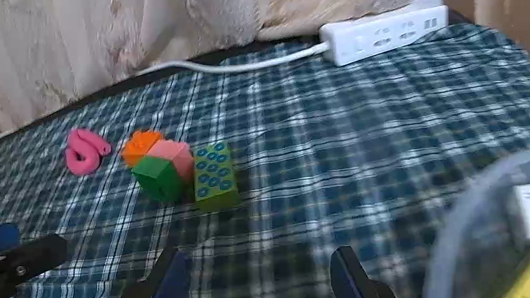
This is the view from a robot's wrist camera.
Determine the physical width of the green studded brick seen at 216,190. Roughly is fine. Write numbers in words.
Three centimetres.
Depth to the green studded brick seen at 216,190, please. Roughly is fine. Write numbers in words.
Twenty-two centimetres.
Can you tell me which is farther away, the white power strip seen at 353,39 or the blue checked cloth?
The white power strip.
